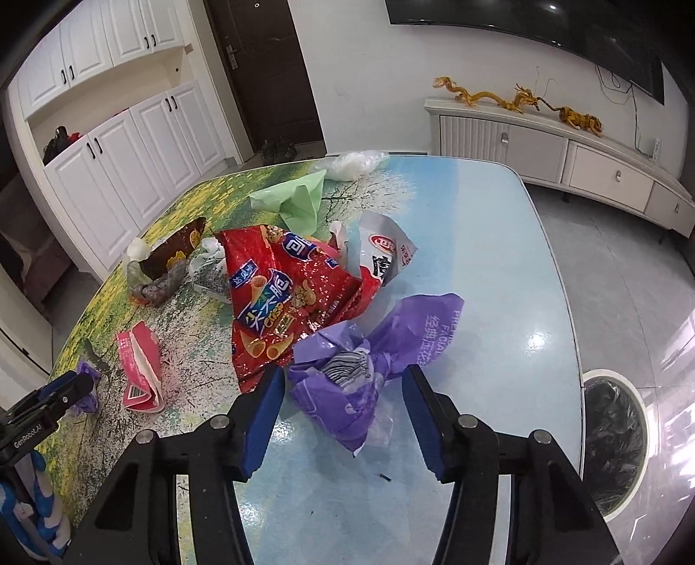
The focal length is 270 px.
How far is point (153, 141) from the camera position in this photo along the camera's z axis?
1.259 metres

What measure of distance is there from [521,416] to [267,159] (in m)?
2.034

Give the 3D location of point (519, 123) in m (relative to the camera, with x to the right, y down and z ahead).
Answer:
(0.689, -0.703, 0.692)

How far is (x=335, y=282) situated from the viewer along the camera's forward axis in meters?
0.133

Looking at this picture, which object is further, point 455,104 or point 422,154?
point 422,154

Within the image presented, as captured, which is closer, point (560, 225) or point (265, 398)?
point (265, 398)

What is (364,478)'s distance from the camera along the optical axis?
0.365 ft

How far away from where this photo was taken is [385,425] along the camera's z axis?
12.6 cm

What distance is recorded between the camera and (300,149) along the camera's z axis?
1.812 metres

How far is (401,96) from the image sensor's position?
3.295 ft

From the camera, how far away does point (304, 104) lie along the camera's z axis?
5.441 ft

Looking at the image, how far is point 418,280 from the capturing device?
7.23 inches

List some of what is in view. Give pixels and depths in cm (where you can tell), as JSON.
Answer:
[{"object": "pale green bag", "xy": [295, 200], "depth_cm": 22.9}, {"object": "purple plastic tissue wrapper", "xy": [374, 361], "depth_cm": 11.7}, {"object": "round white bin", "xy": [617, 439]}, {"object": "red snack bag", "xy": [277, 300], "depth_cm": 13.0}, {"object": "silver-and-red packet", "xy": [382, 252], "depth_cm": 17.0}, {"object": "white low cabinet", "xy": [543, 148], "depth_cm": 72.0}]

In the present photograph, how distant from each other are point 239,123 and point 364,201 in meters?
2.330

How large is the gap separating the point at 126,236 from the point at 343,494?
1.908 m

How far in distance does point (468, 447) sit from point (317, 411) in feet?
0.200

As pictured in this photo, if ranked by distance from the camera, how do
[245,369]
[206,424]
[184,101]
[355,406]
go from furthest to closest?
[184,101]
[245,369]
[355,406]
[206,424]

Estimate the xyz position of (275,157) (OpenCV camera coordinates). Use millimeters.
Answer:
(-479, -1031, 1660)
